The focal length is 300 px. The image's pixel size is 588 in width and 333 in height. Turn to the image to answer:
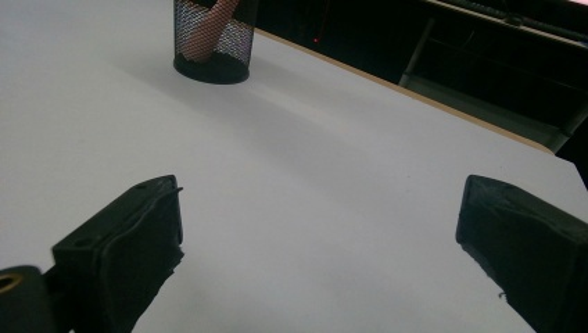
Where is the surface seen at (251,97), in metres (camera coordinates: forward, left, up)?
(0.305, 0.042, 0.069)

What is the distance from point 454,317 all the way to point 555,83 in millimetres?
1667

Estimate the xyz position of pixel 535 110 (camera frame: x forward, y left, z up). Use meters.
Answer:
(1.405, -1.140, 0.264)

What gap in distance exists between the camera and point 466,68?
59.14 inches

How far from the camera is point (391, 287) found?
0.521 ft

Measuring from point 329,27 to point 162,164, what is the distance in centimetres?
198.4

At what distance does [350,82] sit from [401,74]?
136.5 cm

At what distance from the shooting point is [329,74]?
0.42 metres

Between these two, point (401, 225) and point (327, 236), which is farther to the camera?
point (401, 225)

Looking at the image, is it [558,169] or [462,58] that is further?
[462,58]

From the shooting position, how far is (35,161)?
176 mm

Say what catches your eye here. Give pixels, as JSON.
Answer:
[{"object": "mesh cup", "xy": [211, 42]}]

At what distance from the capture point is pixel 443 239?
0.20 m

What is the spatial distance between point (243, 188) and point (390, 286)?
10.4 cm

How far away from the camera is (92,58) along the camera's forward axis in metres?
0.30

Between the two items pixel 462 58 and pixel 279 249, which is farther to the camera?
pixel 462 58

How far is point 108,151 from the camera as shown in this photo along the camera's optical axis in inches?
7.72

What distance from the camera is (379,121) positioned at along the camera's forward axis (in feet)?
1.07
